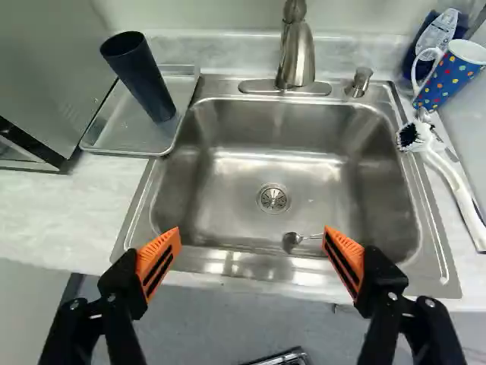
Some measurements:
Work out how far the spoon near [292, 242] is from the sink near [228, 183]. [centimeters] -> 28.3
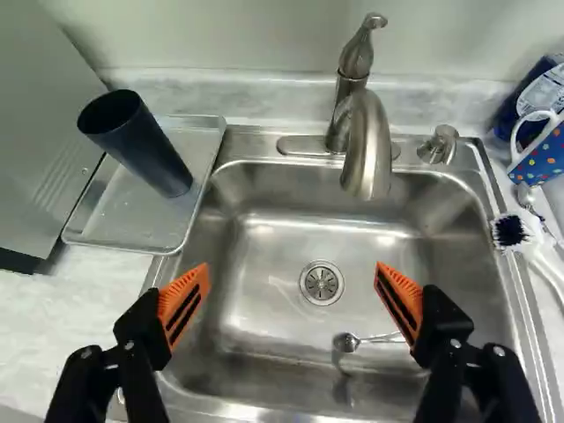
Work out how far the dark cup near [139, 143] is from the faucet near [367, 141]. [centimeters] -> 30.1
